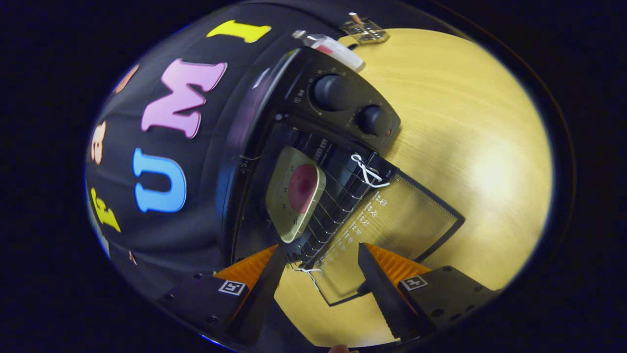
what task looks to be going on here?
It looks like something is being put into or taken out of a toaster oven.
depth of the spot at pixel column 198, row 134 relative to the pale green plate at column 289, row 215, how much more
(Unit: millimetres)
Around 227 mm.
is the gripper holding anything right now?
No, the jaws are open with nothing gripped between them.
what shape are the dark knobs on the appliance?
round
